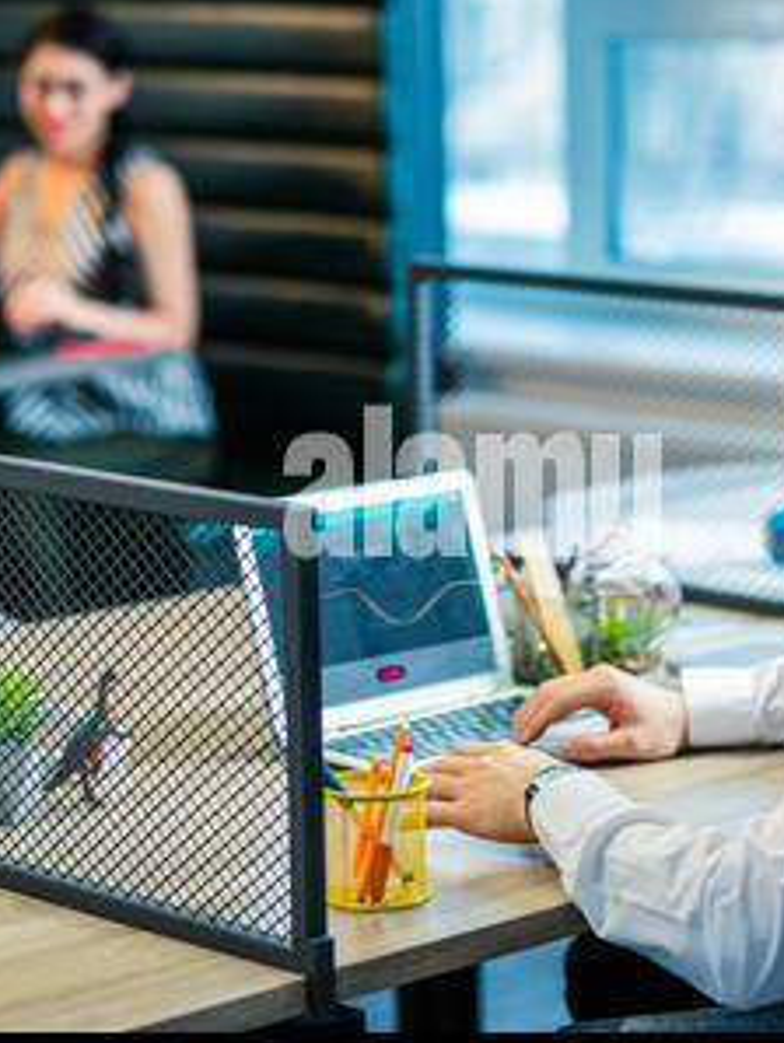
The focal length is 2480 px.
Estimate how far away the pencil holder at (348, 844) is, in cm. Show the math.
Opposite edges: (365, 769), (365, 911)
Real size across the view ~ 12.1 cm
Apparent size = 911 - 769 = 142 px
Depth = focal length * real size / apparent size = 2480 * 12.1 / 142 = 211.3 cm
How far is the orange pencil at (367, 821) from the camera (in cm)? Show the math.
Opposite edges: (370, 764), (369, 902)
Real size across the view ~ 11.8 cm
Apparent size = sqrt((370 - 369)**2 + (902 - 764)**2) = 138 px
Depth = focal length * real size / apparent size = 2480 * 11.8 / 138 = 212.1 cm
